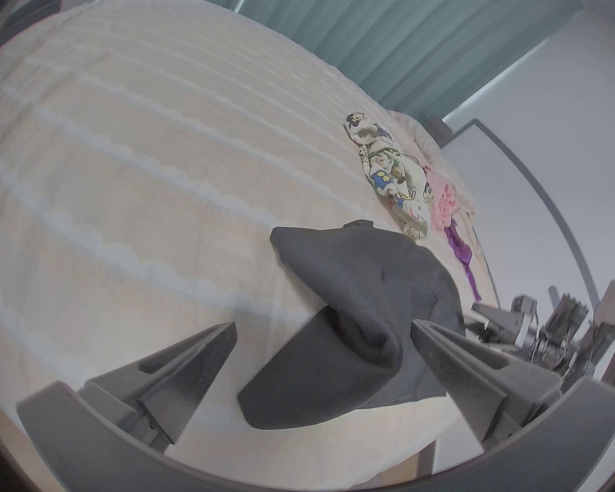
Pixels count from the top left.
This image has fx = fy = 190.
How far does the camera sit from the surface at column 458, row 178?
The distance between the lens and the surface at column 458, row 178 is 718 millimetres.

How far does the camera sit from the surface at column 154, row 203?
The distance between the lens and the surface at column 154, row 203 is 118 millimetres.

How far does the camera sit from the surface at column 274, row 188?
The distance between the lens and the surface at column 274, row 188 is 190 millimetres.

How far does the camera sit from the surface at column 468, row 141?
The distance between the lens and the surface at column 468, row 141 is 895 millimetres.

How far does the camera sit from the surface at column 386, row 121?
The distance between the lens and the surface at column 386, row 121 is 723 millimetres.

How far does the camera sit from the surface at column 442, row 163?
The distance between the lens and the surface at column 442, row 163 is 680 millimetres.

Guess how far the surface at column 312, row 348 is from the lens.
The estimated depth of the surface at column 312, row 348 from the camera is 129 millimetres.

